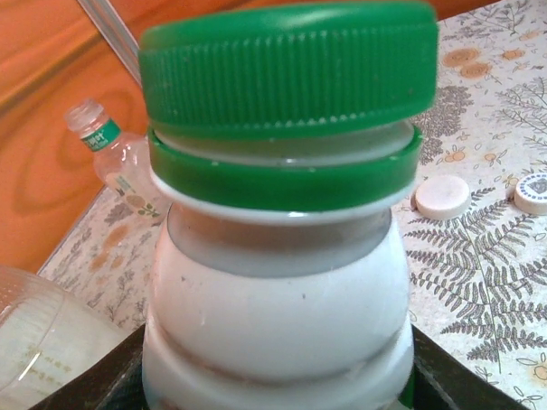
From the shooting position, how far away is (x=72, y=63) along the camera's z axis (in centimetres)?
62.8

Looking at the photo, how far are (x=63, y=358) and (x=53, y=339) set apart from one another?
12 mm

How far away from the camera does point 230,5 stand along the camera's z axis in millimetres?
608

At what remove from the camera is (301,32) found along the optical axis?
0.040 meters

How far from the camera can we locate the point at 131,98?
0.737 meters

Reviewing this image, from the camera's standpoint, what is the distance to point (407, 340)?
0.063 m

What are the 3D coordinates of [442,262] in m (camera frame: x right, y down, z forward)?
(0.118, 0.040, 0.246)

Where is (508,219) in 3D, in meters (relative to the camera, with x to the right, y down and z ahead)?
(0.164, 0.010, 0.246)

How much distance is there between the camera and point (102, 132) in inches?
14.63

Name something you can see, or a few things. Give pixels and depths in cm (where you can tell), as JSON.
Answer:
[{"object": "dark green cap", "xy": [287, 67]}, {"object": "white bottle", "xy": [278, 293], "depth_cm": 4.6}]

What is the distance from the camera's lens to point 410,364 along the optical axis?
0.207ft

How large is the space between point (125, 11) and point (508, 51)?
64.9 centimetres

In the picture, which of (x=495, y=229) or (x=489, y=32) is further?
(x=489, y=32)

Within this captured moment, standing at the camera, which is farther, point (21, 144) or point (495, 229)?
point (21, 144)

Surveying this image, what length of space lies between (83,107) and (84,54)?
370 millimetres

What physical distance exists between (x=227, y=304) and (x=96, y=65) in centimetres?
76.3

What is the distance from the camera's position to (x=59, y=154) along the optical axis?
59.1 centimetres

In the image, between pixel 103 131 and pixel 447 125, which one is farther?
pixel 103 131
